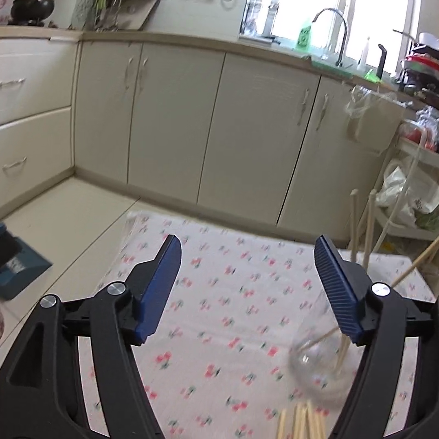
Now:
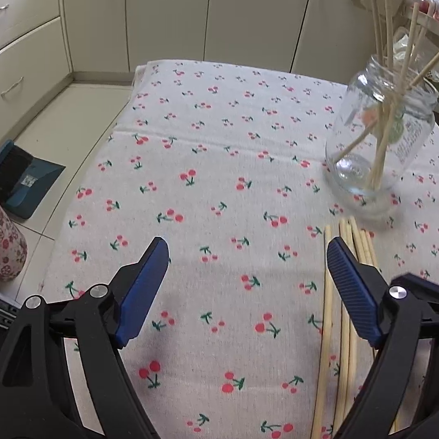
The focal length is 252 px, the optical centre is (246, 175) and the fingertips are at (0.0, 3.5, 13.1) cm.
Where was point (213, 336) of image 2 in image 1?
out of view
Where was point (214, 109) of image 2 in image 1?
[194, 288]
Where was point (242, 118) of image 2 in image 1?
[219, 301]
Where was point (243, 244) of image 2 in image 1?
[206, 422]
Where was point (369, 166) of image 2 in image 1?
[336, 351]
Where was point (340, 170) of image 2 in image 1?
[306, 355]
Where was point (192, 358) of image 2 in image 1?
out of view
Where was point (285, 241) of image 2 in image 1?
[243, 422]
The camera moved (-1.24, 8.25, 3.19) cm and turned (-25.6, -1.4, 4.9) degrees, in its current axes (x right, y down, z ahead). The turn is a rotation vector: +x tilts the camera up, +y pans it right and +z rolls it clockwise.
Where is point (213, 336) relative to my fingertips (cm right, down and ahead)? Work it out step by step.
In image 1: out of view, so can't triangulate
Depth by eye ≈ 12.5 cm
Right of the camera ≈ -2.0 cm
Down from the camera ≈ 9.5 cm
Offset = (right, down, depth) - fingertips = (-2.0, 9.5, 12.5) - (0.0, 3.5, 13.1) = (-2.0, 6.0, -0.6) cm
If I closed now, would that point be between the fingertips? no
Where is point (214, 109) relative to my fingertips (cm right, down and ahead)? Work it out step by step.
In image 1: (194, 288)
Lens distortion: too large to triangulate
Depth by eye ≈ 28.0 cm
Right of the camera ≈ -3.7 cm
Down from the camera ≈ -7.5 cm
Offset = (right, down, depth) - fingertips = (-3.7, -7.5, 28.0) - (0.0, 3.5, 13.1) = (-3.7, -11.0, 14.9) cm
If I closed now, would that point be between the fingertips? no
